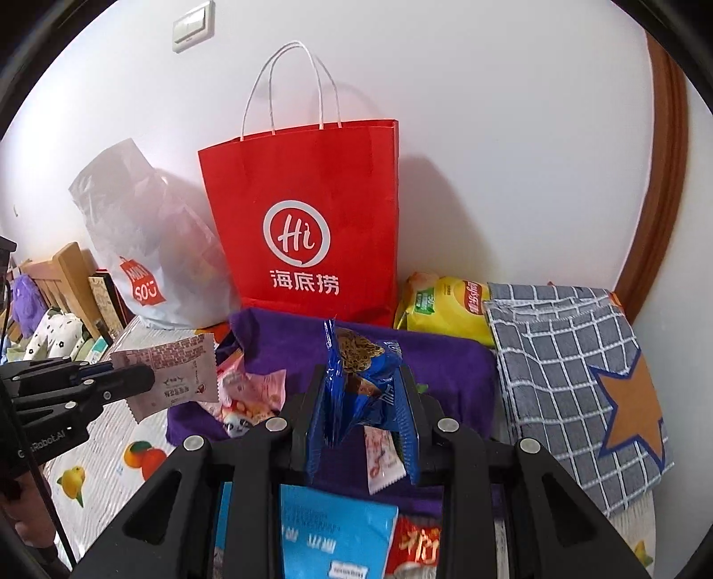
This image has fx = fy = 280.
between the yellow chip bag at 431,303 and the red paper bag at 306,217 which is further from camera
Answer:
the yellow chip bag
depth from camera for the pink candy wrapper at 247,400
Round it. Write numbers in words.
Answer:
twenty-six centimetres
